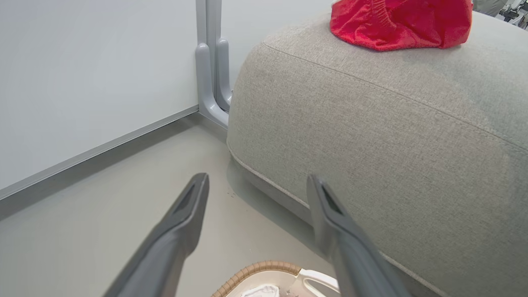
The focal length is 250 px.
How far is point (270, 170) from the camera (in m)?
0.424
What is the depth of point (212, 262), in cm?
42.7
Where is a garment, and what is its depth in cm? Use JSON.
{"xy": [397, 17], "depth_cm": 30.9}
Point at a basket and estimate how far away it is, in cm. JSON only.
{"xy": [225, 293], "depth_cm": 27.3}
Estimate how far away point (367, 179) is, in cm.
32.1
